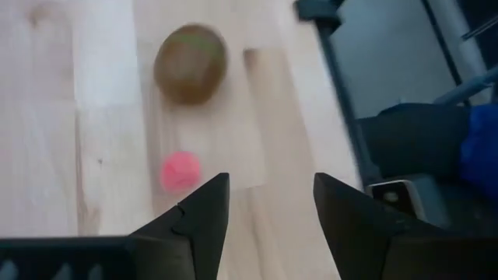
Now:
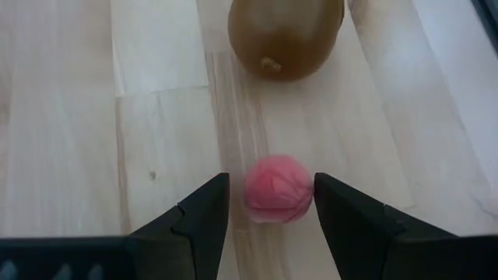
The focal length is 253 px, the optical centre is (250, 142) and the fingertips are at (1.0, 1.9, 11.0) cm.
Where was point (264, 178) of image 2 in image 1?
[176, 166]
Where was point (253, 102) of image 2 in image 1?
[171, 115]
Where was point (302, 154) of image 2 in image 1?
[201, 151]
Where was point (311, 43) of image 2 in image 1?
[202, 87]
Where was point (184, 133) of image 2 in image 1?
[123, 135]
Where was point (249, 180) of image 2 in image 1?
[166, 167]
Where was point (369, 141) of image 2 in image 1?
[245, 144]
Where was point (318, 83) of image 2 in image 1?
[216, 106]
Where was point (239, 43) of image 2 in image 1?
[160, 82]
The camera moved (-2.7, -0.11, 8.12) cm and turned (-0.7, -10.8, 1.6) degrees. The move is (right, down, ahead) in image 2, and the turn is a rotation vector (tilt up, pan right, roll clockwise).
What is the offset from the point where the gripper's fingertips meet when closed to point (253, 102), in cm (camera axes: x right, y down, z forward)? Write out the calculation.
Same point in image 1: (171, 115)
Lens distortion: small
Without the rotation = (171, 115) rotated by (0.7, 10.8, -1.6) degrees = (220, 114)
Disparity in x = 220 - 253 = -33 px
Pixels from centre = 220 - 250 = -30 px
Depth = (focal length × move right - pixels from centre × move ahead) / disparity = (253 × (-2.7) - (-30) × 8.12) / (-33) = (-683.1 - (-243.6)) / (-33) = -439.5 / (-33) = 13.3 cm
Right of the camera = (x - centre x) × depth / focal length = (253 - 250) × 13.3 / 253 = 0.2 cm
Down from the camera = (y - centre y) × depth / focal length = (102 - 142) × 13.3 / 253 = -2.1 cm
From the fingertips = (right, down, depth) - fingertips = (0.2, -2.1, 13.3) - (1.0, 1.9, 11.0) = (-0.8, -4.0, 2.3) cm
Would the fingertips close on that exact spot? no
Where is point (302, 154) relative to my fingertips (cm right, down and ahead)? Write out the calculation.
Same point in image 1: (201, 151)
Lens distortion: small
Without the rotation = (201, 151) rotated by (0.7, 10.8, -1.6) degrees = (250, 148)
Disparity in x = 250 - 302 = -52 px
Pixels from centre = 250 - 250 = 0 px
Depth = (focal length × move right - pixels from centre × move ahead) / disparity = (253 × (-2.7) - 0 × 8.12) / (-52) = (-683.1 - 0) / (-52) = -683.1 / (-52) = 13.1 cm
Right of the camera = (x - centre x) × depth / focal length = (302 - 250) × 13.1 / 253 = 2.7 cm
Down from the camera = (y - centre y) × depth / focal length = (154 - 142) × 13.1 / 253 = 0.6 cm
From the fingertips = (right, down, depth) - fingertips = (2.7, 0.6, 13.1) - (1.0, 1.9, 11.0) = (1.7, -1.3, 2.1) cm
Would the fingertips close on that exact spot? no
